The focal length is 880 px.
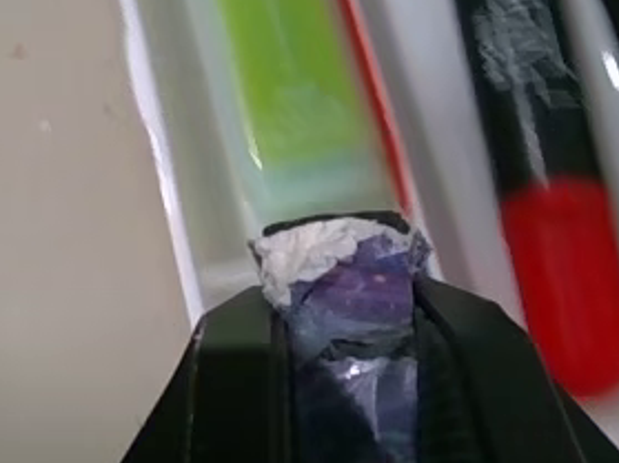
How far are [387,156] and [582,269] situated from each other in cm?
3.8

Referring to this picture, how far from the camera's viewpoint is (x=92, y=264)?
0.552 ft

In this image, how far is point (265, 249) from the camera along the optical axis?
9.4 centimetres

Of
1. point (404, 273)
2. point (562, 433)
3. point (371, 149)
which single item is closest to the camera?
point (562, 433)

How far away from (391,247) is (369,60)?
0.08 meters

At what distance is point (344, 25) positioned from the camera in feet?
0.53

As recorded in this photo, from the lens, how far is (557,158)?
15.0cm

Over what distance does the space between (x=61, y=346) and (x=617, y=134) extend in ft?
0.37

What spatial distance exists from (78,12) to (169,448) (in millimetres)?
135

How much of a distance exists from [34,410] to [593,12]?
13.0 cm

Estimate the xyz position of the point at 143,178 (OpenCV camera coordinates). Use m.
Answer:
(-0.033, -0.011, 0.172)

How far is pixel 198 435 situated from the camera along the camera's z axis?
0.231ft

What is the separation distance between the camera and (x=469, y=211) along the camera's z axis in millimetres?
162

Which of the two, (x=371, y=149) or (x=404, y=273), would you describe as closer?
(x=404, y=273)

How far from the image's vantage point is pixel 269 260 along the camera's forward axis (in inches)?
3.69

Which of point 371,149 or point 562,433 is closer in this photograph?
point 562,433

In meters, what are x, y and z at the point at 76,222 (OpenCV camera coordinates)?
(-0.046, -0.002, 0.171)

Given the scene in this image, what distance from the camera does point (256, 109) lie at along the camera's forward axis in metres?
0.15

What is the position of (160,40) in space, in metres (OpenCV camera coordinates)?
(-0.030, -0.039, 0.177)

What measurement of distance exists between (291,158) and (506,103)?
0.127ft

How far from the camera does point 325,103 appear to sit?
157 millimetres

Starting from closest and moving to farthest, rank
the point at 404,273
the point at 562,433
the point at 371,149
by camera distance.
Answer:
1. the point at 562,433
2. the point at 404,273
3. the point at 371,149
